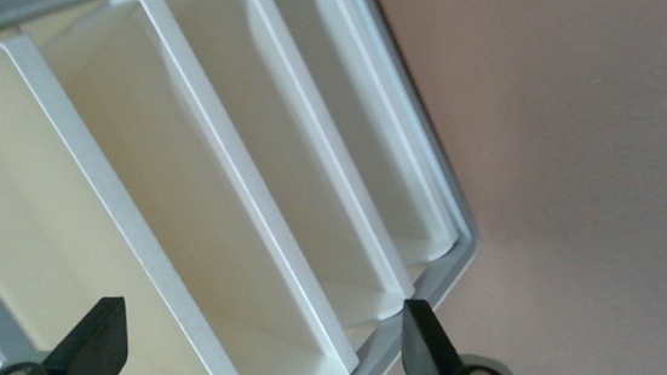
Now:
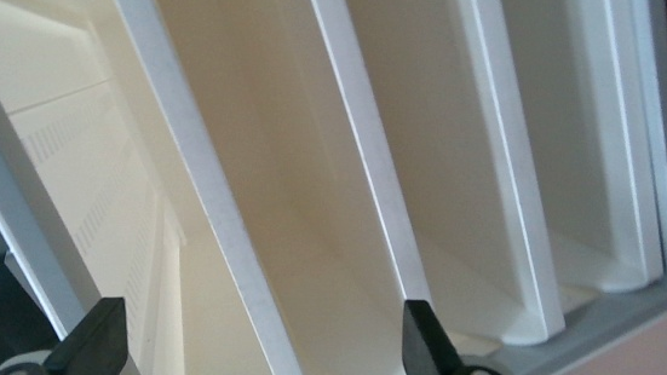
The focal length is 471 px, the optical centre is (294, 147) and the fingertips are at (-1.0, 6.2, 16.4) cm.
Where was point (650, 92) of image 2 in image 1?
[406, 105]
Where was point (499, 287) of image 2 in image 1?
[366, 286]
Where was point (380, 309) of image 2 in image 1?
[285, 340]
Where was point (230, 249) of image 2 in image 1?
[166, 288]
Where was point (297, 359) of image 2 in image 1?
out of view
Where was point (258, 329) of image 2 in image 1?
[201, 353]
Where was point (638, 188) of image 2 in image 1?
[426, 182]
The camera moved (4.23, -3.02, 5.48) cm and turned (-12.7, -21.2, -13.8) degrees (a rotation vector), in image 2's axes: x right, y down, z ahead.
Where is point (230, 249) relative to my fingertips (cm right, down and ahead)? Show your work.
In image 1: (166, 288)
Lens distortion: small
Without the rotation = (166, 288) rotated by (12.7, 21.2, 13.8) degrees = (328, 165)
Shift in x = 328 - 230 = 98 px
Pixels from centre = 328 - 294 = 34 px
Depth = (focal length * move right - pixels from centre * move ahead) / shift = (471 * 4.23 - 34 * 5.48) / 98 = (1992.33 - 186.32) / 98 = 1806.01 / 98 = 18.4 cm
Right of the camera = (x - centre x) * depth / focal length = (230 - 294) * 18.4 / 471 = -2.5 cm
Down from the camera = (y - centre y) * depth / focal length = (249 - 147) * 18.4 / 471 = 4.0 cm
Offset = (right, down, depth) - fingertips = (-2.5, 4.0, 18.4) - (-1.0, 6.2, 16.4) = (-1.5, -2.2, 2.0) cm
Is that point where the fingertips would close? no
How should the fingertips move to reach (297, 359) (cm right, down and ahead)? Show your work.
In image 1: out of view, so can't triangulate
Depth ~ 20.4 cm
Right of the camera = (x - centre x) * depth / focal length = (297 - 294) * 20.4 / 471 = 0.1 cm
Down from the camera = (y - centre y) * depth / focal length = (359 - 147) * 20.4 / 471 = 9.2 cm
Offset = (right, down, depth) - fingertips = (0.1, 9.2, 20.4) - (-1.0, 6.2, 16.4) = (1.1, 3.0, 4.0) cm
Is that point where the fingertips would close? no
